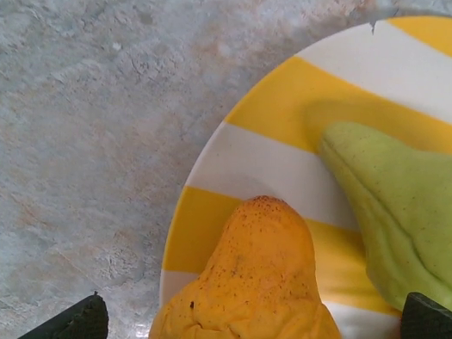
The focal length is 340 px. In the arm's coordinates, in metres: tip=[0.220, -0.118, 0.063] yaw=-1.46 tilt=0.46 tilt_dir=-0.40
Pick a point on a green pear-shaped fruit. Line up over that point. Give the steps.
Green pear-shaped fruit: pixel (440, 237)
Going straight down, the gripper lands at: (254, 312)
Gap right in the image ≈ 0.062 m
Gap up in the image ≈ 0.017 m
Image right, in the arm's axes = (cos(yaw), sin(yaw)) = (cos(-1.46), sin(-1.46)) = (0.111, -0.994)
Image up, in the arm's axes = (-sin(yaw), cos(yaw)) = (0.994, 0.111)
Move = gap right × image right + gap up × image up = 0.062 × (0.111, -0.994) + 0.017 × (0.994, 0.111) = (0.024, -0.060) m
New position = tip + move = (0.220, -0.118) + (0.024, -0.060) = (0.244, -0.178) m
Distance to move = √(0.024² + (-0.060)²) = 0.065 m
Lined up to begin with (within 0.02 m)? 0.065 ≥ 0.02, so no
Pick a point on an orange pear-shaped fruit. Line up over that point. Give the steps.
Orange pear-shaped fruit: pixel (250, 298)
Going straight down, the gripper lands at: (254, 312)
Gap right in the image ≈ -0.001 m
Gap up in the image ≈ 0.003 m
Image right, in the arm's axes = (cos(yaw), sin(yaw)) = (cos(-1.46), sin(-1.46)) = (0.111, -0.994)
Image up, in the arm's axes = (-sin(yaw), cos(yaw)) = (0.994, 0.111)
Move = gap right × image right + gap up × image up = -0.001 × (0.111, -0.994) + 0.003 × (0.994, 0.111) = (0.003, 0.001) m
New position = tip + move = (0.220, -0.118) + (0.003, 0.001) = (0.223, -0.117) m
Distance to move = √(0.003² + 0.001²) = 0.003 m
Lined up to begin with (within 0.02 m)? 0.003 < 0.02, so yes
